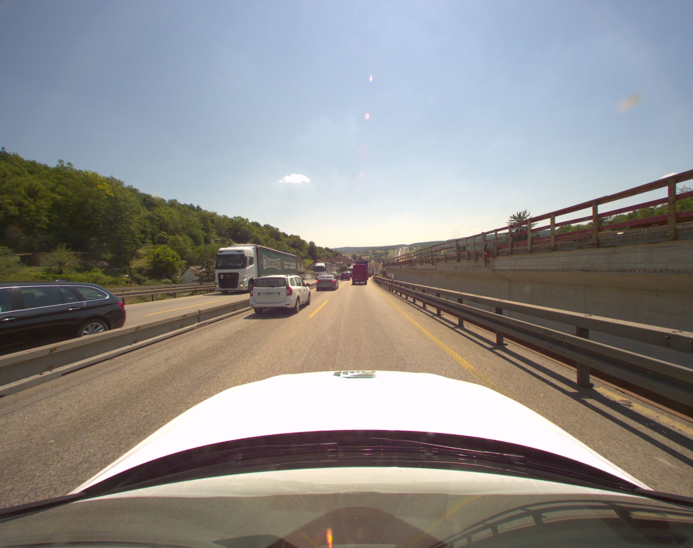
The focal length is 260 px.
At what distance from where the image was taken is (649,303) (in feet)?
26.6

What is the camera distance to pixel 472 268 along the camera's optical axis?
57.9ft

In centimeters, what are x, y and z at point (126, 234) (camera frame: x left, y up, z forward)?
(5455, 901, 6278)

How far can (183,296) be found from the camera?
64.6ft

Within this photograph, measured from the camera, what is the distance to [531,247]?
1173 centimetres

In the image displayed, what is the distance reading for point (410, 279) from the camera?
42.6m

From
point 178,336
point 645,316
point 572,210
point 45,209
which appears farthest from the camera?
point 45,209

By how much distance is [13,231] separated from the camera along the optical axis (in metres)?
61.7

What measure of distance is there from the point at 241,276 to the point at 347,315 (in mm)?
14496

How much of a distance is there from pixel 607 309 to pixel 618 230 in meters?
2.90

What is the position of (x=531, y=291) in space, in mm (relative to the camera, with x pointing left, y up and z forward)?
(-9277, -984, 13344)

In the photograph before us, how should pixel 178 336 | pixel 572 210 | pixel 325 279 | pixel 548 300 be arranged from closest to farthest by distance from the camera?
1. pixel 178 336
2. pixel 572 210
3. pixel 548 300
4. pixel 325 279

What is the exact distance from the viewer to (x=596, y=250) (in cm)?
872

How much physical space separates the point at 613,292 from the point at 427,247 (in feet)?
59.2

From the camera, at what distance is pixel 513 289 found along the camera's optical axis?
1484cm

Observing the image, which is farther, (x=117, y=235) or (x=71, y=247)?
(x=71, y=247)

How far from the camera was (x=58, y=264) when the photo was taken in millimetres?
50699

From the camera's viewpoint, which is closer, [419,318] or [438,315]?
[419,318]

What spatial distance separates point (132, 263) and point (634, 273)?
304ft

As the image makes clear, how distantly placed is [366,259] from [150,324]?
4399cm

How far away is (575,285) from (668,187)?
501 centimetres

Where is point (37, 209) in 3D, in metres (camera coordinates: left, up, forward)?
(66.33, 13.07, 54.81)
